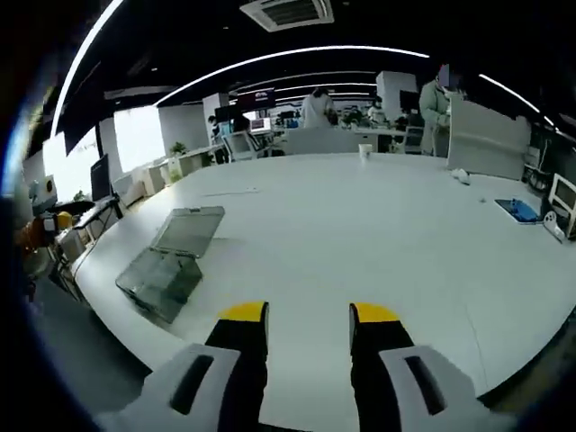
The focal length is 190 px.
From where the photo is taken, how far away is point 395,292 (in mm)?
221

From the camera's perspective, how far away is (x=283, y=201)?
1.756 feet

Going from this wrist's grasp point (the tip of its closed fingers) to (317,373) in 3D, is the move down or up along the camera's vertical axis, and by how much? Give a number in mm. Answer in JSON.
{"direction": "down", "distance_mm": 100}

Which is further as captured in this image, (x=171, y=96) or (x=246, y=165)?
(x=171, y=96)

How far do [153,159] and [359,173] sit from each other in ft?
17.378

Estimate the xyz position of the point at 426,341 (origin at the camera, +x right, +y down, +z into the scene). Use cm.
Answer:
(14.1, 14.0, 14.7)

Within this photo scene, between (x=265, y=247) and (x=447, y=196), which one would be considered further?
(x=447, y=196)

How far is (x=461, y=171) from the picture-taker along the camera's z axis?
1.931 feet

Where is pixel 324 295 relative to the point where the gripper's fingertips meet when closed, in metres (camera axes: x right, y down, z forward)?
(0.019, 0.047, 0.110)

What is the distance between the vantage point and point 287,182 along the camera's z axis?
0.680 meters

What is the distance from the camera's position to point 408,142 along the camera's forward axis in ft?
7.287

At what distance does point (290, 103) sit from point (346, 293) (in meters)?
6.622

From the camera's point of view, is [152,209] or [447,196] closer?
[447,196]

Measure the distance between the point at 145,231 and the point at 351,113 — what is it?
3.317m

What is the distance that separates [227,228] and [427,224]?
46.0 centimetres

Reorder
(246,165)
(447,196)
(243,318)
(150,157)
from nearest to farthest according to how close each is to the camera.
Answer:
(243,318), (447,196), (246,165), (150,157)

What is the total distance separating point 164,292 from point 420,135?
300.4cm

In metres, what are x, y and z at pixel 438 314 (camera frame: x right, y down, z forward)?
(0.174, 0.122, 0.171)

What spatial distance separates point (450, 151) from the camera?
63.4 centimetres

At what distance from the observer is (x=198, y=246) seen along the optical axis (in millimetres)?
294

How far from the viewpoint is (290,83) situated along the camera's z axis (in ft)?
16.673

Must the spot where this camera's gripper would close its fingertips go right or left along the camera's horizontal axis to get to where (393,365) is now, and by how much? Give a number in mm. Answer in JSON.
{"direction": "right", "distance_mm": 20}

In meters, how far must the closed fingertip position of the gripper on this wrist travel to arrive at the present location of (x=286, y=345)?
0.103

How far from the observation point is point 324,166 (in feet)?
2.779

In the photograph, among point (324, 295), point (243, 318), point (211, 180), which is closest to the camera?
point (243, 318)

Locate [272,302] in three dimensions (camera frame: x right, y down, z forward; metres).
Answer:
(-0.040, 0.113, 0.235)

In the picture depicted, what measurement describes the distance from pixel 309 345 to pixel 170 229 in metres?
0.361
